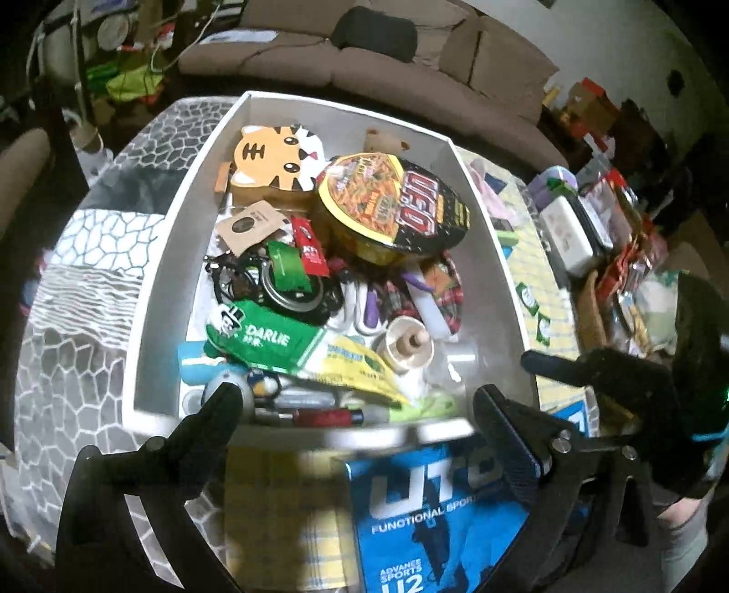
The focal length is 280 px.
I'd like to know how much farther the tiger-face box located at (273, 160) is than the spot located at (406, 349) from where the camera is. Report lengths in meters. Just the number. 0.05
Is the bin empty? No, it holds many different items.
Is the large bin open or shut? Open
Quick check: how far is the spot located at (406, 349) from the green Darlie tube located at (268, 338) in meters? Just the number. 0.12
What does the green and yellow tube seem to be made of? Soft plastic
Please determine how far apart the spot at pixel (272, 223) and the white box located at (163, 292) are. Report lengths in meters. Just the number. 0.13
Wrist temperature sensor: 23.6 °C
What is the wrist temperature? 23.6 °C
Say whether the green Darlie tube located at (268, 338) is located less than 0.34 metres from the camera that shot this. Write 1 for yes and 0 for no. 1
